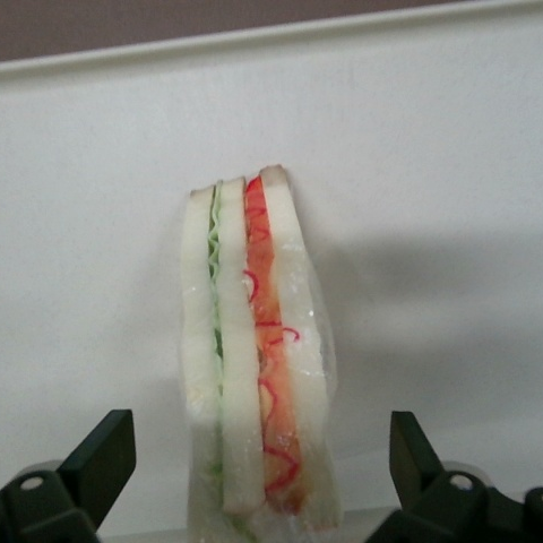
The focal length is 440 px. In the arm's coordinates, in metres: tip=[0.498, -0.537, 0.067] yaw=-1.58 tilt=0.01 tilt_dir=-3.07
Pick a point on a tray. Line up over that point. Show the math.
Tray: at (465, 146)
Going straight down, the gripper lands at: (265, 417)
Gap right in the image ≈ 0.092 m
Gap up in the image ≈ 0.105 m
Image right, in the arm's axes = (cos(yaw), sin(yaw)) = (cos(-1.58), sin(-1.58)) = (-0.009, -1.000)
Image up, in the arm's axes = (-sin(yaw), cos(yaw)) = (1.000, -0.009)
Move = gap right · image right + gap up · image up = 0.092 · (-0.009, -1.000) + 0.105 · (1.000, -0.009) = (0.104, -0.093) m
Target = tip + move = (0.498, -0.537) + (0.104, -0.093) = (0.602, -0.630) m
Distance to move = √(0.104² + (-0.093)²) = 0.140 m
Lined up already (within 0.02 m)? 0.140 ≥ 0.02, so no
